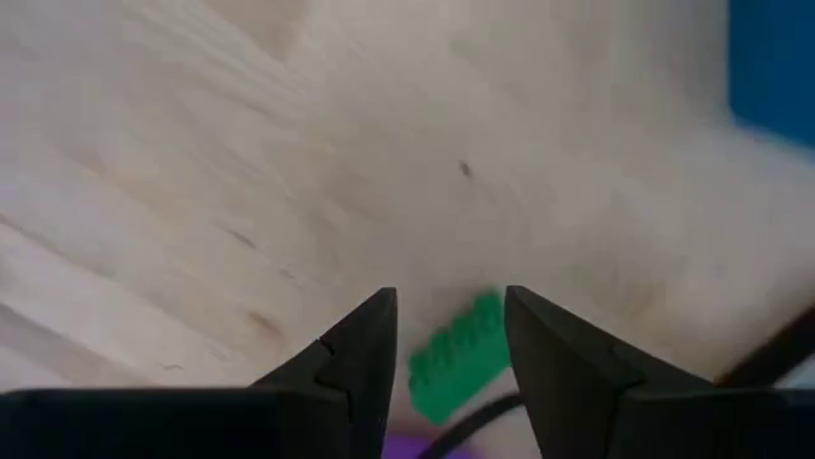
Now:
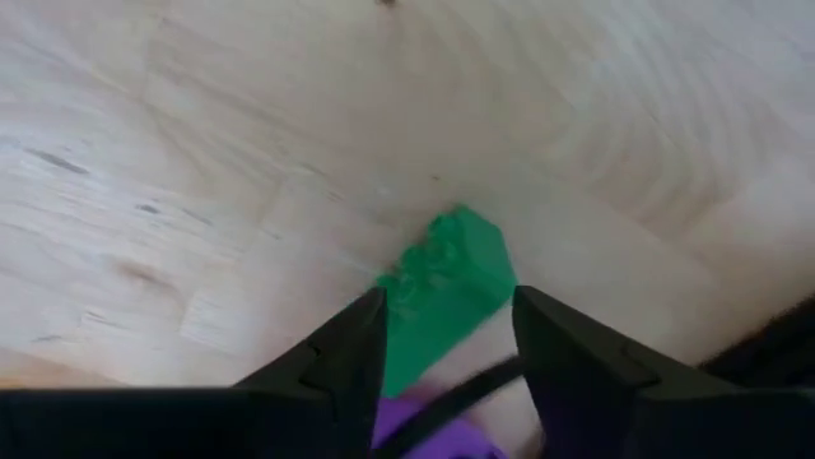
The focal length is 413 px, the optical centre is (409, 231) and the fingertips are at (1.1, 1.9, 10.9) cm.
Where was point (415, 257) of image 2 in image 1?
[462, 323]
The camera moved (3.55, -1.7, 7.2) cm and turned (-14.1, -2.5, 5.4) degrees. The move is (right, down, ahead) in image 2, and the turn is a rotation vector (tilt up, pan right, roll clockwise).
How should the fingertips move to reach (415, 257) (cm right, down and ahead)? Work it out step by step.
Match in image 1: (462, 323)
Lens distortion: small
With the camera's turn undone = (462, 323) rotated by (14.1, 2.5, -5.4) degrees = (483, 214)
Disparity in x = 483 − 415 = 68 px
Pixels from centre = 483 − 409 = 74 px
Depth = (focal length × move right − pixels from centre × move ahead) / disparity = (413 × 3.55 − 74 × 7.2) / 68 = (1466.15 − 532.8) / 68 = 933.35 / 68 = 13.7 cm
Right of the camera = (x − centre x) × depth / focal length = (415 − 409) × 13.7 / 413 = 0.2 cm
Down from the camera = (y − centre y) × depth / focal length = (257 − 231) × 13.7 / 413 = 0.9 cm
From the fingertips = (right, down, depth) − fingertips = (0.2, 0.9, 13.7) − (1.1, 1.9, 10.9) = (-0.9, -1.0, 2.8) cm
Would the fingertips close on that exact spot? no
